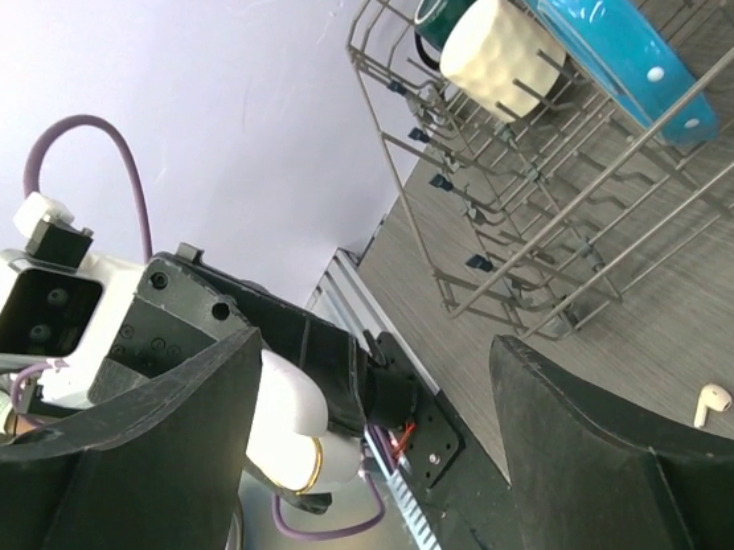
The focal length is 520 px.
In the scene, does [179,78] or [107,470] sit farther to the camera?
[179,78]

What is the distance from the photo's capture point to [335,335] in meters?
0.25

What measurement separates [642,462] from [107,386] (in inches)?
8.84

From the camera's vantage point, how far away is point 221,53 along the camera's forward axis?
623 millimetres

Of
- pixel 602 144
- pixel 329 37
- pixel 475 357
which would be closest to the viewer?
pixel 602 144

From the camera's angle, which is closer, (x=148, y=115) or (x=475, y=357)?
(x=475, y=357)

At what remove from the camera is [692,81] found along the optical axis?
257 mm

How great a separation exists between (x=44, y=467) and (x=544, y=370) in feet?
0.29

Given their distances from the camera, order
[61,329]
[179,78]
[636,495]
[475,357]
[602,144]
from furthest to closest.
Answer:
1. [179,78]
2. [475,357]
3. [602,144]
4. [61,329]
5. [636,495]

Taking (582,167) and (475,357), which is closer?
(582,167)

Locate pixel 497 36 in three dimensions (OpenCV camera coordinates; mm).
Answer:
(113, -206, 445)

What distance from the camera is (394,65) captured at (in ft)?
2.22

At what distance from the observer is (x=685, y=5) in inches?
16.98

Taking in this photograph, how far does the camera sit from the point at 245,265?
0.77m

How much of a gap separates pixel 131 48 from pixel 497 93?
0.41 m

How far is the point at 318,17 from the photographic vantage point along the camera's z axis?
2.110ft

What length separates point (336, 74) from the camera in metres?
0.69

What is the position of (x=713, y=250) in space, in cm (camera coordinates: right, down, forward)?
(25.0, -1.8, 36.3)

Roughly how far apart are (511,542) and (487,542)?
0.03 metres

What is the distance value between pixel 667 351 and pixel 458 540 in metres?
0.26

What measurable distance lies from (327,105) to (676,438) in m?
0.69

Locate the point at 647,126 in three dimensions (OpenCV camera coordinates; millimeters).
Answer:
(186, -99, 337)

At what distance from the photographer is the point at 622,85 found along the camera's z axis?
27.0cm
